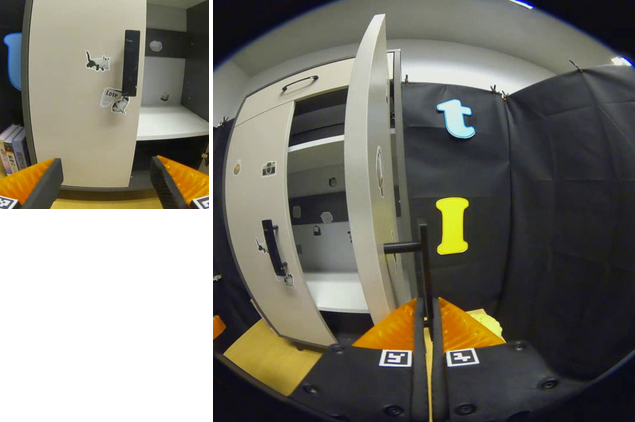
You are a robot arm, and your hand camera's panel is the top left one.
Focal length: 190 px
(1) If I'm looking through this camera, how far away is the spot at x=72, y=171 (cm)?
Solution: 48.2 centimeters
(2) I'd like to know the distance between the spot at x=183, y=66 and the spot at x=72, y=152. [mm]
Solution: 558 millimeters
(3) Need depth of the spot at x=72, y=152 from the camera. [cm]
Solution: 45.6 centimeters
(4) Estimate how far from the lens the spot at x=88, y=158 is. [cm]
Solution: 46.5 centimeters
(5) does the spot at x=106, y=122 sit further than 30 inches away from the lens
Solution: no
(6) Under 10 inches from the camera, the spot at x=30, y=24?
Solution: no
